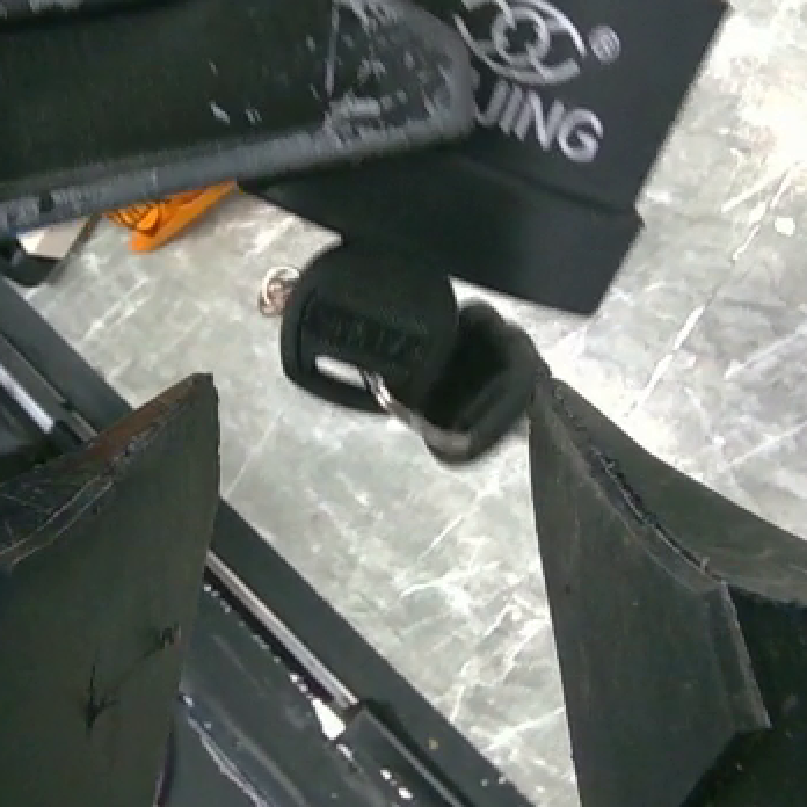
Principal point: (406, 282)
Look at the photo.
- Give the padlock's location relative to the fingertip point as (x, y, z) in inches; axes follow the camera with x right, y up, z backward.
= (1.1, 2.0, 1.4)
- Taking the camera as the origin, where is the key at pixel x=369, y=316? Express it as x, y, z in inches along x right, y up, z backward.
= (-0.2, -0.2, -5.4)
